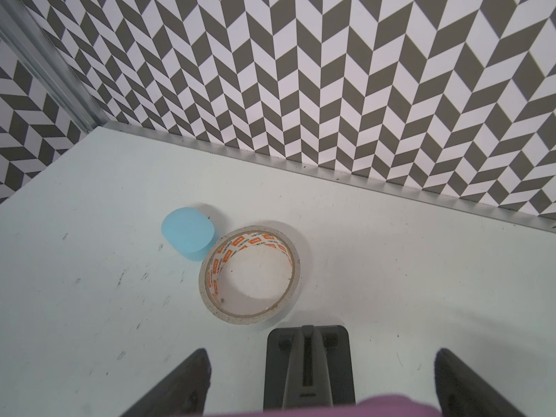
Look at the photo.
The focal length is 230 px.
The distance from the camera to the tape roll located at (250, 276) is 244 mm.
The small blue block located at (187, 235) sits 256 mm from the camera.
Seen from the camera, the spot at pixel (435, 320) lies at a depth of 194 mm.
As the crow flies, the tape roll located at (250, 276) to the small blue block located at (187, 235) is 75 mm.
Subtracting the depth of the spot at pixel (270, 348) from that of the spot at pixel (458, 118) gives 32 mm.
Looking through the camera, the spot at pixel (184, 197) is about 321 mm away.
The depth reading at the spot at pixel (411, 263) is 230 mm.
